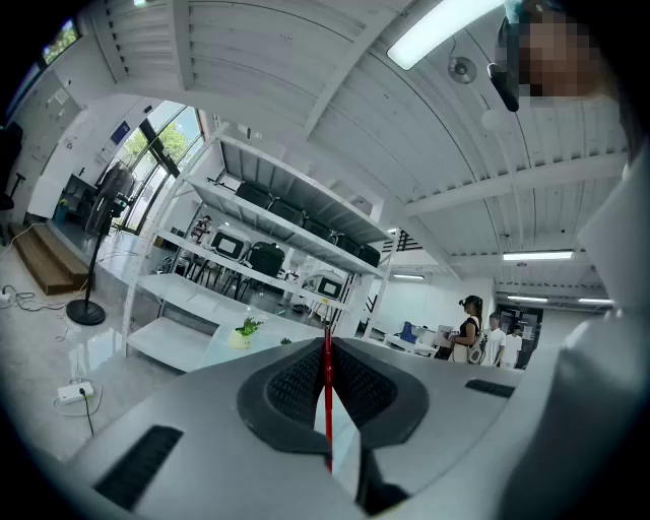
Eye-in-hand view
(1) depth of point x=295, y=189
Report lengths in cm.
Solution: About 140.9 centimetres.
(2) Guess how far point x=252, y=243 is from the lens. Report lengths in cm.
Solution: About 118.7 centimetres.
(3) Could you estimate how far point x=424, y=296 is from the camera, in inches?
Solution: About 174.5 inches.
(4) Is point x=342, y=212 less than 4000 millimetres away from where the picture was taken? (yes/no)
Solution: Yes.
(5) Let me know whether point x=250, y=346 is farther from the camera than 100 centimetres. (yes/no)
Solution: No.
